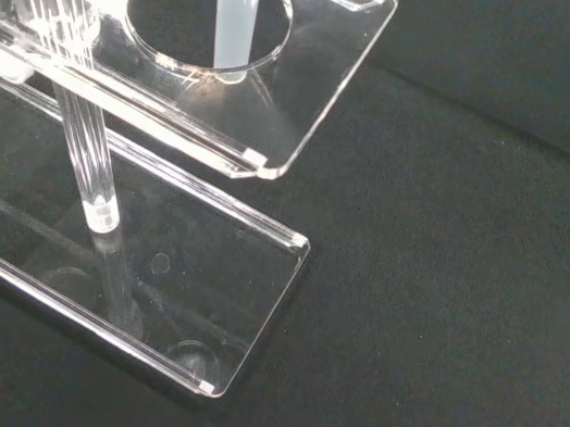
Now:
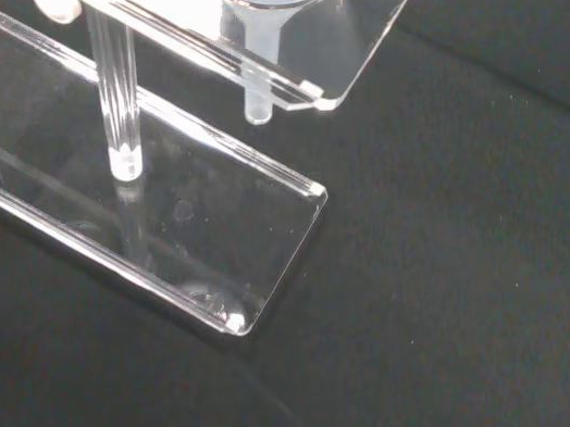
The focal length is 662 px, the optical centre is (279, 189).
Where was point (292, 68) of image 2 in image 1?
[237, 136]
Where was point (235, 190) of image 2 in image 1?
[215, 241]
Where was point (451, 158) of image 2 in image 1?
[440, 206]
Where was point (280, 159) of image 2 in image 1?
[261, 208]
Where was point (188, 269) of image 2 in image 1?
[164, 325]
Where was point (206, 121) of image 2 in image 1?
[186, 169]
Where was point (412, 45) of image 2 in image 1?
[401, 89]
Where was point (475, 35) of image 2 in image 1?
[466, 79]
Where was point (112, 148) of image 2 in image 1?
[86, 201]
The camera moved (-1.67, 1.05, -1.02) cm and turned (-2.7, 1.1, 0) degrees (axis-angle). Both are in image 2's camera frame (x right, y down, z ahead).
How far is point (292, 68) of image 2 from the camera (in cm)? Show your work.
Same point in image 1: (237, 136)
Lens distortion: small
Corrected for the turn = (237, 136) rotated by (2.7, -1.1, 0) degrees = (224, 104)
Disparity in x = 224 - 292 = -68 px
Pixels from centre = 224 - 279 = -55 px
Depth = (focal length · move right - pixels from centre · move ahead) / disparity = (662 · (-1.67) - (-55) · (-1.02)) / (-68) = (-1105.54 - 56.1) / (-68) = -1161.64 / (-68) = 17.1 cm
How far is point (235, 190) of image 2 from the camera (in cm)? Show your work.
Same point in image 1: (215, 241)
Lens distortion: small
Corrected for the turn = (215, 241) rotated by (2.7, -1.1, 0) degrees = (202, 210)
Disparity in x = 202 - 235 = -33 px
Pixels from centre = 202 - 279 = -77 px
Depth = (focal length · move right - pixels from centre · move ahead) / disparity = (662 · (-1.67) - (-77) · (-1.02)) / (-33) = (-1105.54 - 78.54) / (-33) = -1184.08 / (-33) = 35.9 cm
